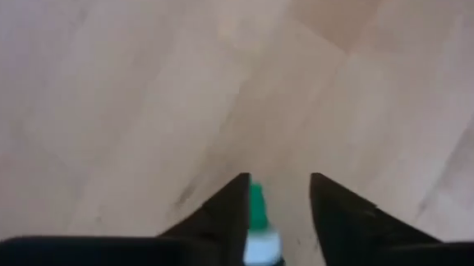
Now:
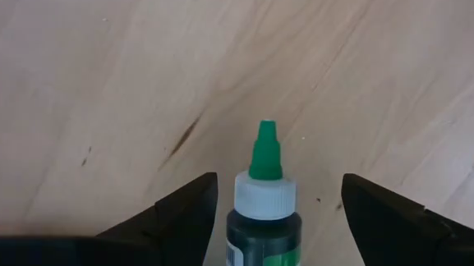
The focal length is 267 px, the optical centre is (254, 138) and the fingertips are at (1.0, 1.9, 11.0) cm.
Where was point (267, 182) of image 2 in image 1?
[258, 234]
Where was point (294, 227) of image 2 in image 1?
out of view
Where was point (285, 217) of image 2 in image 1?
[273, 265]
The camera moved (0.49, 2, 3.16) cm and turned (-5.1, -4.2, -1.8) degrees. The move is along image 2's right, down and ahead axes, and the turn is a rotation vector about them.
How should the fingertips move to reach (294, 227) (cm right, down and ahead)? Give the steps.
Match in image 1: out of view, so can't triangulate
Depth by eye ≈ 10.3 cm
Right of the camera = (x - centre x) * depth / focal length = (294 - 254) * 10.3 / 267 = 1.5 cm
Down from the camera = (y - centre y) * depth / focal length = (227 - 138) * 10.3 / 267 = 3.4 cm
Offset = (right, down, depth) - fingertips = (1.5, 3.4, 10.3) - (1.0, 1.9, 11.0) = (0.5, 1.5, -0.7) cm
Would the fingertips close on that exact spot? maybe
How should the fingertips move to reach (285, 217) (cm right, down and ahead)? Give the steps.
Match in image 1: (273, 265)
Lens distortion: small
With the camera's turn undone = (273, 265) rotated by (5.1, 4.2, 1.8) degrees = (288, 239)
Disparity in y = 239 - 217 = 22 px
Pixels from centre = 239 - 138 = 101 px
Depth = (focal length * move down - pixels from centre * move ahead) / disparity = (267 * 2 - 101 * 3.16) / 22 = (534 - 319.16) / 22 = 214.84 / 22 = 9.8 cm
Right of the camera = (x - centre x) * depth / focal length = (285 - 254) * 9.8 / 267 = 1.1 cm
Down from the camera = (y - centre y) * depth / focal length = (217 - 138) * 9.8 / 267 = 2.9 cm
Offset = (right, down, depth) - fingertips = (1.1, 2.9, 9.8) - (1.0, 1.9, 11.0) = (0.1, 1.0, -1.2) cm
Would the fingertips close on that exact spot? yes
